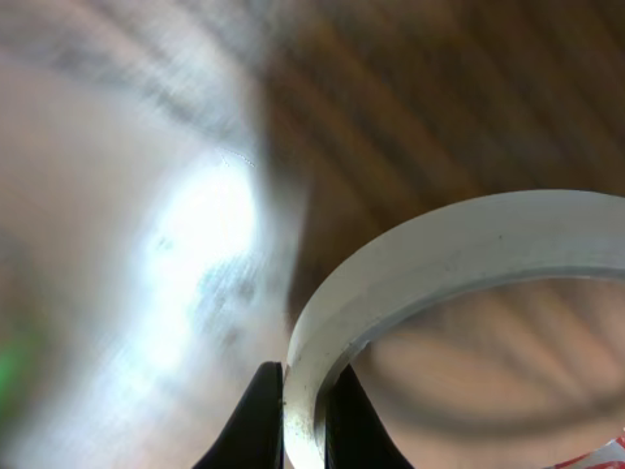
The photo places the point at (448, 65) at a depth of sixty-seven millimetres.
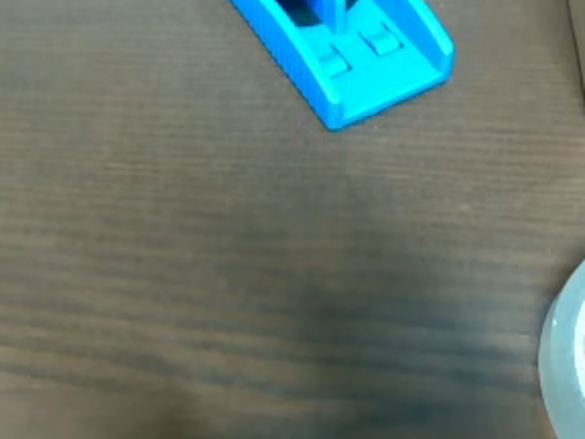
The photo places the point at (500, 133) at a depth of two hundred thirty-one millimetres.
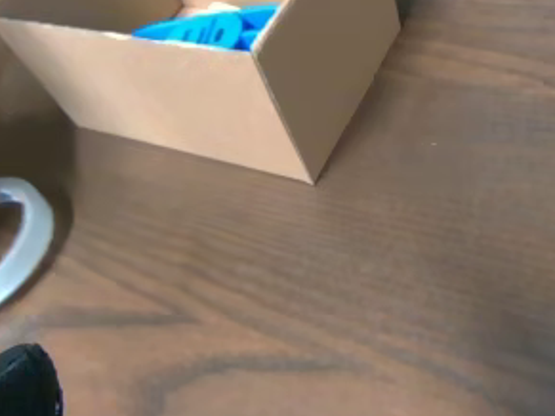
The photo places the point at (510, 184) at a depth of three hundred seven millimetres.
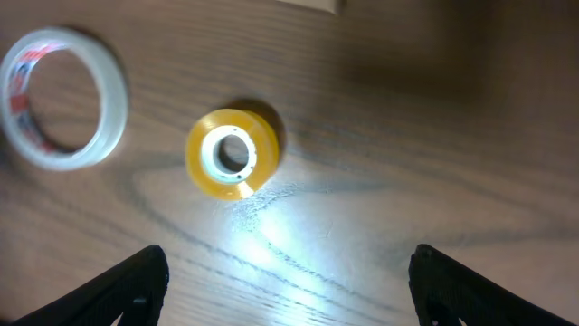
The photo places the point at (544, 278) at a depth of one hundred seventy millimetres.
